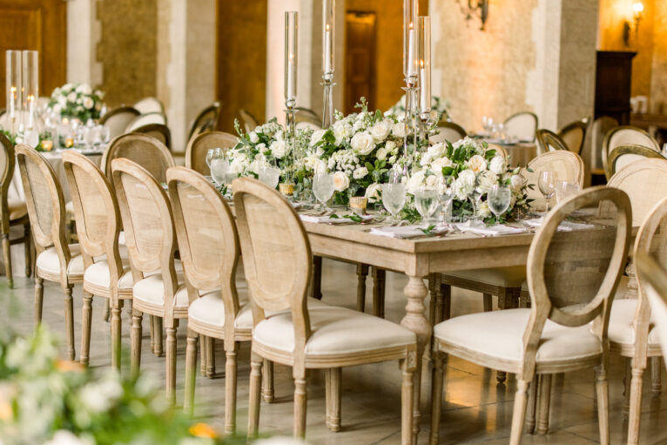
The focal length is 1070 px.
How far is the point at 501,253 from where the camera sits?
3.67 meters

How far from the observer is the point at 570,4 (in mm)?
9274

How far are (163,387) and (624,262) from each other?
190 cm

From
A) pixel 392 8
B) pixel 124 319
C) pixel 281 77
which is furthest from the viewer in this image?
pixel 392 8

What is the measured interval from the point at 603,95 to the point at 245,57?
17.3ft

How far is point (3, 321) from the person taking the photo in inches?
82.6

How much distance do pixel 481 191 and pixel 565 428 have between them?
94 centimetres

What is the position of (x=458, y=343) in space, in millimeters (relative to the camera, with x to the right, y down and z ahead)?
(409, 396, 3525)

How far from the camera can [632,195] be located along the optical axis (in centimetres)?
461

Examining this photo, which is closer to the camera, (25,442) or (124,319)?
(25,442)

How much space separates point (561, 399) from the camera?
14.4ft

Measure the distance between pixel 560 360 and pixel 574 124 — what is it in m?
5.39

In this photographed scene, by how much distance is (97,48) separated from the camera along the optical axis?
13646 millimetres

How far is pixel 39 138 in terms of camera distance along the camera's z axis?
24.0ft

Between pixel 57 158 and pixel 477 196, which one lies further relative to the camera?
pixel 57 158

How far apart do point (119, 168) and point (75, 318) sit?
190 centimetres

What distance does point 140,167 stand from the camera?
3.90m

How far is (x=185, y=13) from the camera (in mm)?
13549

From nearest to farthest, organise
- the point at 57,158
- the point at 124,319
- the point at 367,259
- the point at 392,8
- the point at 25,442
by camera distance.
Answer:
the point at 25,442
the point at 367,259
the point at 124,319
the point at 57,158
the point at 392,8

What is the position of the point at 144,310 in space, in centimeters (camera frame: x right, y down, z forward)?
(-74, 34, 419)

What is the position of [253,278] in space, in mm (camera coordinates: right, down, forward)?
(-266, 186, 3582)

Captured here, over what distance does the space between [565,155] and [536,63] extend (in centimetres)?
461

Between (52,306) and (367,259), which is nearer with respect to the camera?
(367,259)
